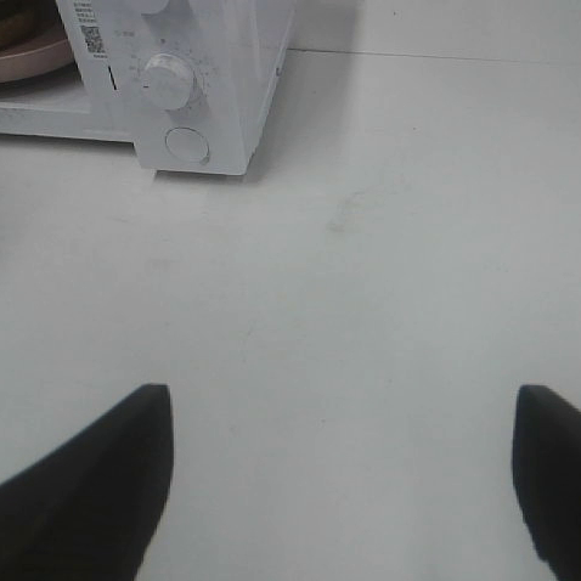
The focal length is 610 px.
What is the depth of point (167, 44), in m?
0.44
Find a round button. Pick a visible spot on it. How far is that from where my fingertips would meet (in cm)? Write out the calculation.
Where the fingertips would meet: pixel (347, 426), depth ~ 12.0 cm
Round button: pixel (168, 78), depth ~ 44.1 cm
Forward = object depth - fingertip depth = 44.1 - 12.0 = 32.1 cm
Right of the fingertips ~ -12.8 cm
Down from the fingertips ~ -16.9 cm
Straight-line distance = sqrt(forward**2 + right**2 + down**2) = sqrt(32.1**2 + (-12.8)**2 + (-16.9)**2) = 38.5 cm
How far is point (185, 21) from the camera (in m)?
0.42
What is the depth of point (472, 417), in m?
0.39
